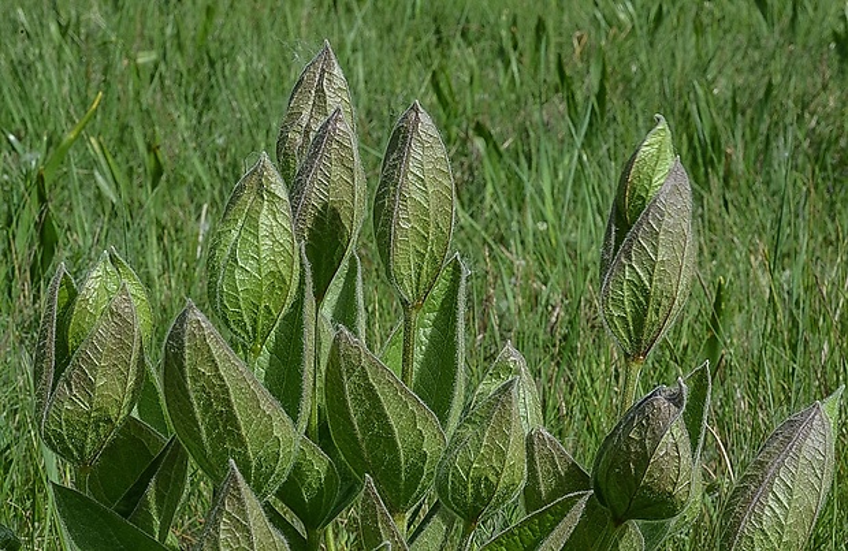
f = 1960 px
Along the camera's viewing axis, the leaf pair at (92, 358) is 18.7 in out.
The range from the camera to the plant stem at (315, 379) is 20.4 in.
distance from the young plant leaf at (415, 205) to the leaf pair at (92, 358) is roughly 3.6 in
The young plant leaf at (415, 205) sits 19.7 in from the camera.
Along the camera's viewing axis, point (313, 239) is 20.0 in out.
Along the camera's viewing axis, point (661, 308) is 20.2 in out.
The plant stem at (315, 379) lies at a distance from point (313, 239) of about 1.5 in.
